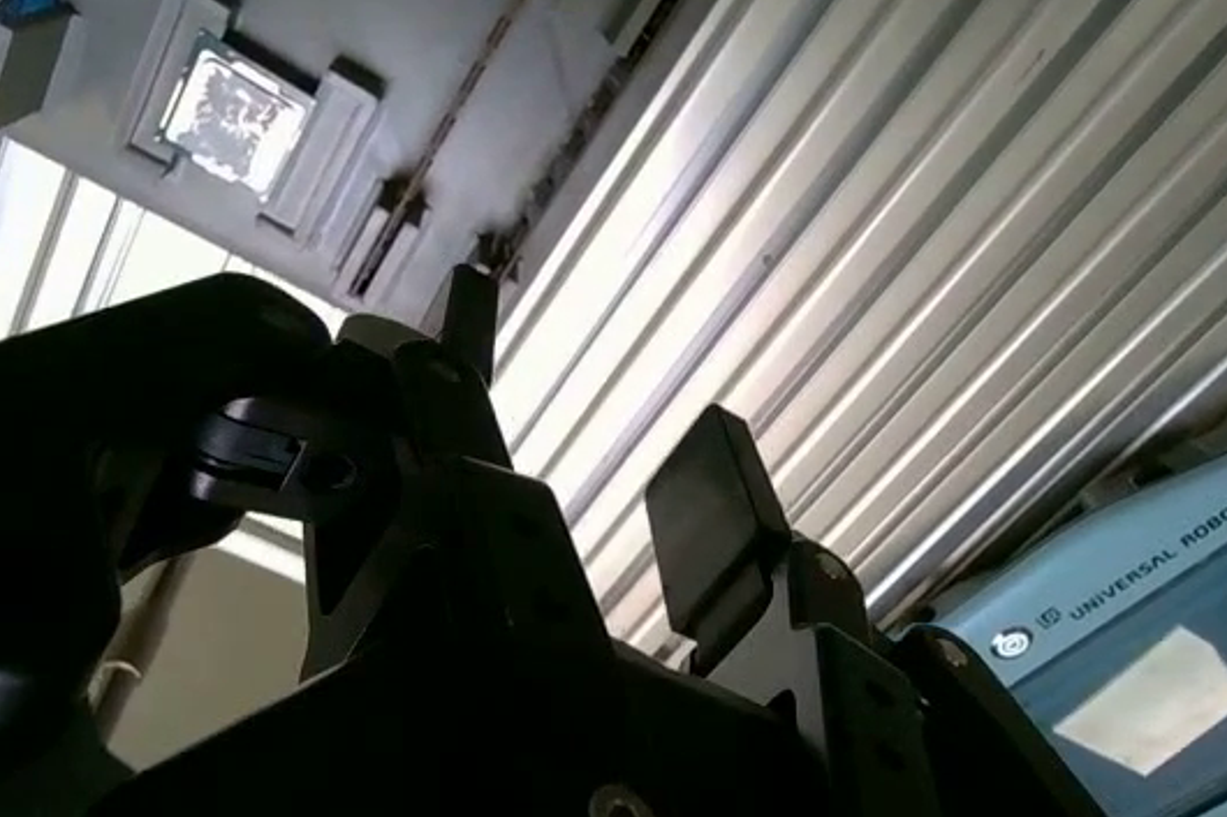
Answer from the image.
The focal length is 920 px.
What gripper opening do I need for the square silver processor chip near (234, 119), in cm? ~3.6 cm
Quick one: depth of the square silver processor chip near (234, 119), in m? ~0.273 m
